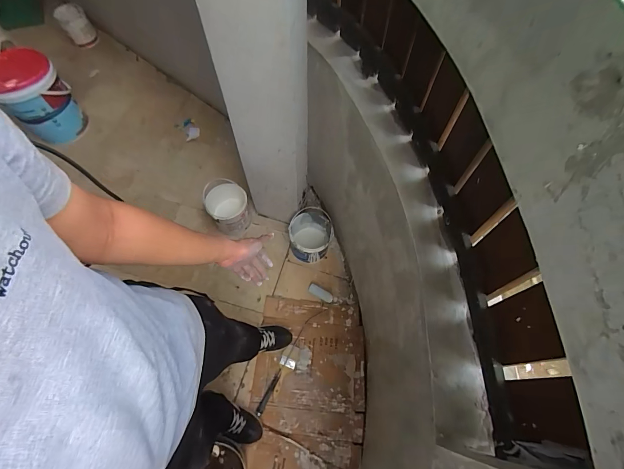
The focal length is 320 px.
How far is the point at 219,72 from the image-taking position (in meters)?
0.911

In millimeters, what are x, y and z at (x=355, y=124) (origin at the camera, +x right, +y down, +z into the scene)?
(128, -321, 935)

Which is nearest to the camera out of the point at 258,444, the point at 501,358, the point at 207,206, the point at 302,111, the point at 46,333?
the point at 46,333

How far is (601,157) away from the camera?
0.794ft

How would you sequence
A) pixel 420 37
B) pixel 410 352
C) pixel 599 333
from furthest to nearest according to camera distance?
pixel 410 352 > pixel 420 37 > pixel 599 333

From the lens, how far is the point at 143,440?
335 millimetres

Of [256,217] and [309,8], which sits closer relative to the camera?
[309,8]

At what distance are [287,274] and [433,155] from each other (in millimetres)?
920

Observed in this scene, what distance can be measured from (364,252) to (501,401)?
0.715 meters

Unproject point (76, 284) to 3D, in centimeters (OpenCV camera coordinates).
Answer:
(-17.9, 3.8, 24.3)

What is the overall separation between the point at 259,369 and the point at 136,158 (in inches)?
55.25

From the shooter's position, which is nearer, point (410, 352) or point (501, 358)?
point (501, 358)

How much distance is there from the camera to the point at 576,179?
10.42 inches

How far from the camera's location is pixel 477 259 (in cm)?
57.7

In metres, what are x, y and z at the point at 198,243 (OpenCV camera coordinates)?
(-0.190, 0.016, 0.534)

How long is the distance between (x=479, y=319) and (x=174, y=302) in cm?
51.6

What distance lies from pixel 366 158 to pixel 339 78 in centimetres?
25.1

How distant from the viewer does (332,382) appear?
50.77 inches

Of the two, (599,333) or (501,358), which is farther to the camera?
(501,358)

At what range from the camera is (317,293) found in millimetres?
1450

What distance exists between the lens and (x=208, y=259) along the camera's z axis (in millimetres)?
569

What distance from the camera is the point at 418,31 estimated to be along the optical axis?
643 millimetres

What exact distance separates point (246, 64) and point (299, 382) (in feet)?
3.745
